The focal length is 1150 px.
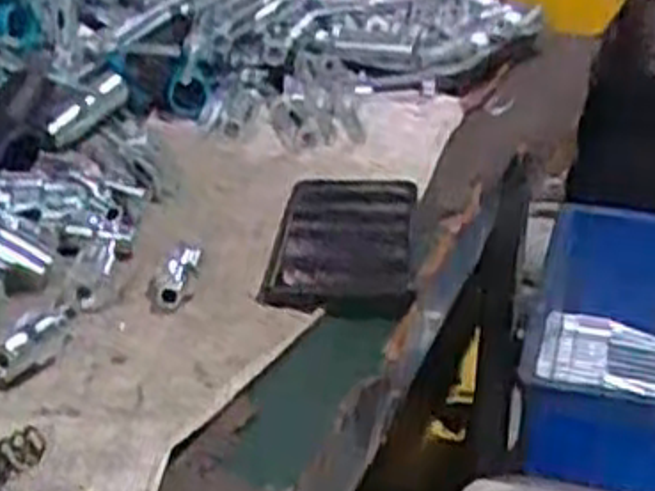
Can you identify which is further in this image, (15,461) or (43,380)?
(43,380)

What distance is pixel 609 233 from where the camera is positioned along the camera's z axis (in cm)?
122.1

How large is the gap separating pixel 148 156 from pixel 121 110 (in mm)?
77

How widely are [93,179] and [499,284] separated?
0.56 m

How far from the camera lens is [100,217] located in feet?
2.11

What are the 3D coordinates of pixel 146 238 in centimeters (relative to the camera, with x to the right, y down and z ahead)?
(-10.1, -0.4, 64.2)

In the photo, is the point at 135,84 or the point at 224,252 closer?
the point at 224,252

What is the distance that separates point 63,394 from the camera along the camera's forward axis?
19.06 inches

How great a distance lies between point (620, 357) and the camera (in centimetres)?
123.6

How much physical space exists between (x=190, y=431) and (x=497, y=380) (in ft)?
2.60

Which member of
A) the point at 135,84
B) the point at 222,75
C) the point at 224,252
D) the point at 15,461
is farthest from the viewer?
the point at 222,75

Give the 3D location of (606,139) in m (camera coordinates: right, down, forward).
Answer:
(0.277, -0.106, 1.140)

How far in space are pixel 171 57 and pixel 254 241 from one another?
0.25m

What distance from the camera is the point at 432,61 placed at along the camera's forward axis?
940mm

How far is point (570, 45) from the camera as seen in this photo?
1081 millimetres

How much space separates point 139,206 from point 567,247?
2.091ft

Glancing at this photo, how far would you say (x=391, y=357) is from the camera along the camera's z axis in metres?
0.54

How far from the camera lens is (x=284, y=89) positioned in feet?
3.02

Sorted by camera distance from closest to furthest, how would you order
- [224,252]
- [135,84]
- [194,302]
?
1. [194,302]
2. [224,252]
3. [135,84]

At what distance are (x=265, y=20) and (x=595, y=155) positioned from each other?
0.38m

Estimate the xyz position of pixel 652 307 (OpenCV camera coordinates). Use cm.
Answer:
(34.5, 6.6, 121.8)

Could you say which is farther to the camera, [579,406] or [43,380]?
[579,406]

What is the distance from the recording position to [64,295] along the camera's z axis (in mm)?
562
